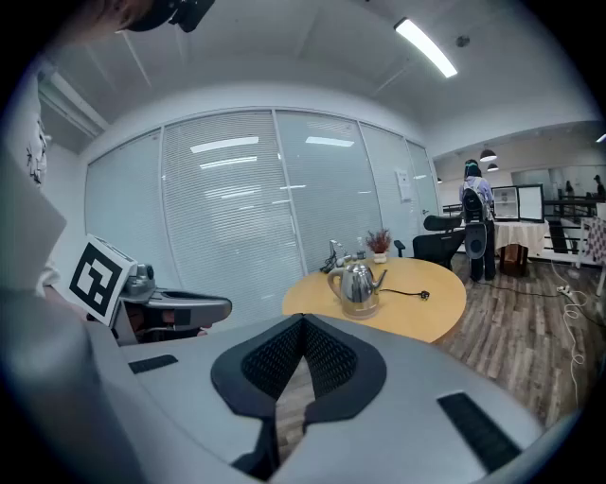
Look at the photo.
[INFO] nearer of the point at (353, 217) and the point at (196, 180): The point at (196, 180).
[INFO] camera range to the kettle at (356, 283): 0.502 meters.
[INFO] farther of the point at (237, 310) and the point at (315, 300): The point at (237, 310).
